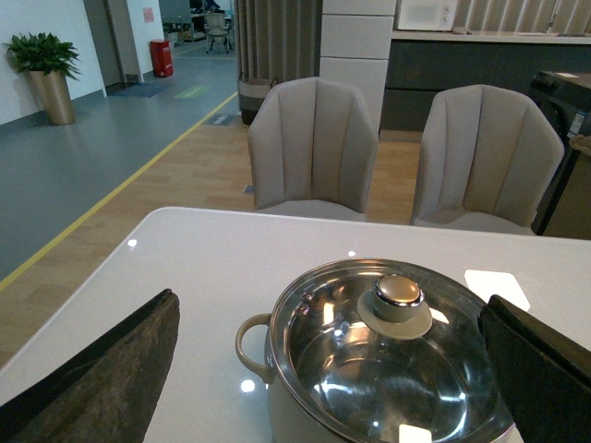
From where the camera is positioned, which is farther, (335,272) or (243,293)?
(243,293)

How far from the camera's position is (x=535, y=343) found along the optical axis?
3.16 inches

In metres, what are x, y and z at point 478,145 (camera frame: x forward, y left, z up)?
(1.357, -0.682, 0.305)

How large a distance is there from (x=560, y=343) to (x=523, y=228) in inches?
60.16

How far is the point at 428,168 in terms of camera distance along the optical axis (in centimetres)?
132.0

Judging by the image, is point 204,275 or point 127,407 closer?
point 127,407

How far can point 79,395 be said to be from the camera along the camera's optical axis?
63mm

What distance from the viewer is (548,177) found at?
128.6 cm

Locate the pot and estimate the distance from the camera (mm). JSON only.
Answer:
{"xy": [301, 414], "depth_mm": 295}

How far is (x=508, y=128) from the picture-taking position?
4.298ft

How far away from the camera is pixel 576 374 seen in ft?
0.23

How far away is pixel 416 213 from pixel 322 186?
0.38 m

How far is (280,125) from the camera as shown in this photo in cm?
141.3

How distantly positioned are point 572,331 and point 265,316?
49.6cm

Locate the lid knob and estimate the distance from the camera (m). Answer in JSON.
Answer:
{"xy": [399, 293], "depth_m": 0.319}

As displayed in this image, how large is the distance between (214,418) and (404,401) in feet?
0.72

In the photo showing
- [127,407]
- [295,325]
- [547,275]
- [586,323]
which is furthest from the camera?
[547,275]

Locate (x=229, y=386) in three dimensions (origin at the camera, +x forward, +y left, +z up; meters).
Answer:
(0.470, 0.083, -0.203)

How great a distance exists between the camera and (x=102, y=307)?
0.59 metres
